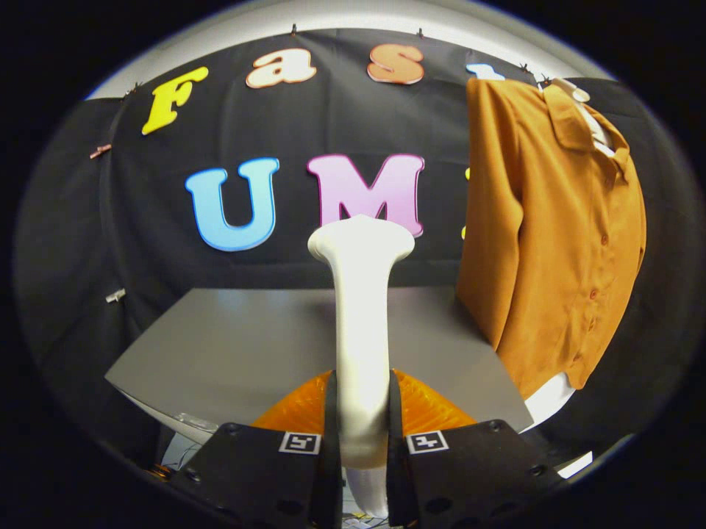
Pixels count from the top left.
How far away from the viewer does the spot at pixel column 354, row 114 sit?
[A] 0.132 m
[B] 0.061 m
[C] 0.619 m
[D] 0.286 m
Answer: C
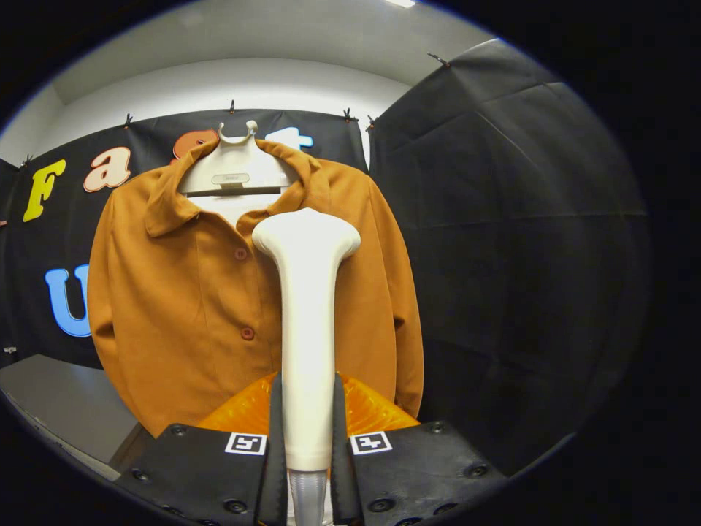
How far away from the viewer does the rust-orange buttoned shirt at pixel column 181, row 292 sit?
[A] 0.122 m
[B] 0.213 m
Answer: B
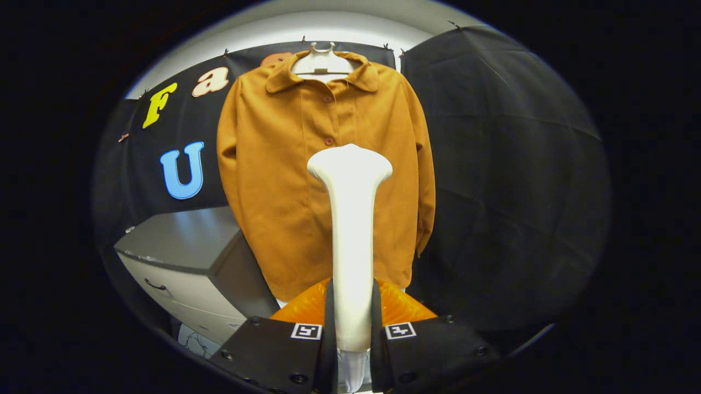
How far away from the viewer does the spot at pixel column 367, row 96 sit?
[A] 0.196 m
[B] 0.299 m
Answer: B
